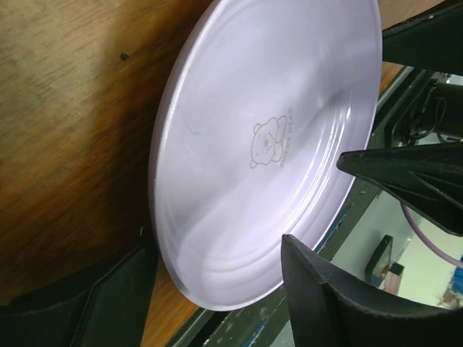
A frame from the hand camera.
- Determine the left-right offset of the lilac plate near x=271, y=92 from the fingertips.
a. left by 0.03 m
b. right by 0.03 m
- b
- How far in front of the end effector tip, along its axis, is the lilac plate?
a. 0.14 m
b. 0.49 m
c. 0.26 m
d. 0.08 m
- d
